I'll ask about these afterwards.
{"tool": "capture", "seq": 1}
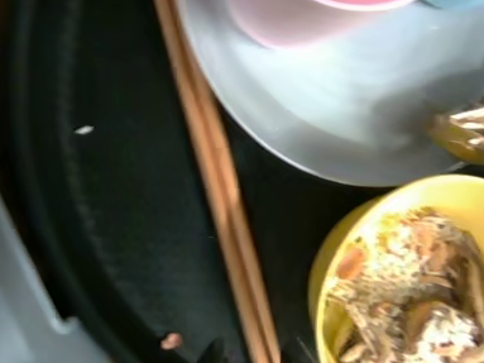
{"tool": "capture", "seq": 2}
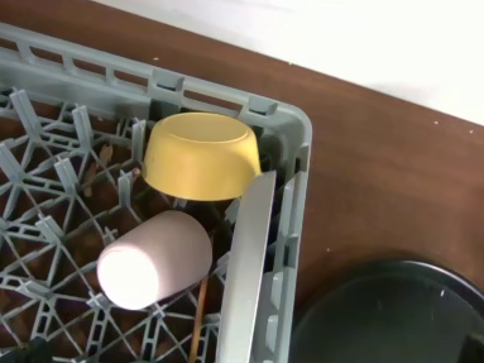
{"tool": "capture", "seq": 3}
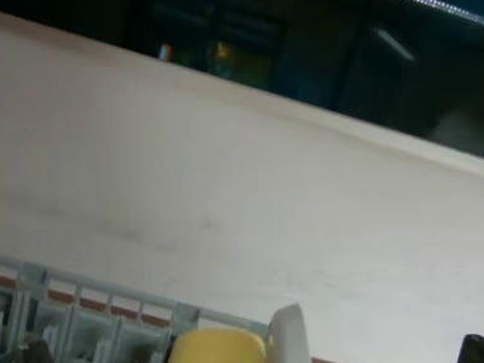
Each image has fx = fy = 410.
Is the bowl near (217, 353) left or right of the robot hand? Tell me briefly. Left, as far as I can tell.
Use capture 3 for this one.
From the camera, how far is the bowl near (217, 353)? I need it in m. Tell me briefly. 0.416 meters, roughly.
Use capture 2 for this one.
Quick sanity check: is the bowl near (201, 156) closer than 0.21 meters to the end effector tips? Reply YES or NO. NO.
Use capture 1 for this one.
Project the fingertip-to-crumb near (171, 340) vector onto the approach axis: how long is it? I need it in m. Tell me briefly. 0.085 meters in the pointing direction.
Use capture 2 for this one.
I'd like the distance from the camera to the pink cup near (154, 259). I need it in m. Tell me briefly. 0.331 meters, roughly.
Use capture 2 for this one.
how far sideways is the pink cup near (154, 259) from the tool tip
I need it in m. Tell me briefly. 0.083 meters left or so.
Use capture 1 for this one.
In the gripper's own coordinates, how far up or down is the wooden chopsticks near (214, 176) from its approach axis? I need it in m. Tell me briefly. The wooden chopsticks near (214, 176) are 0.002 meters up.
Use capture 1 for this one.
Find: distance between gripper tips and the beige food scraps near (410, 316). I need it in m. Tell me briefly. It measures 0.139 meters.
